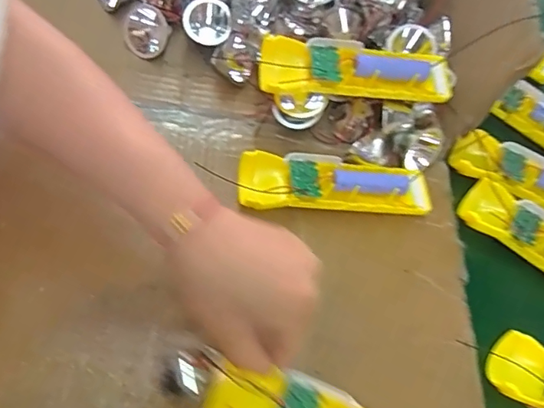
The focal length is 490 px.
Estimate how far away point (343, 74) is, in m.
0.402
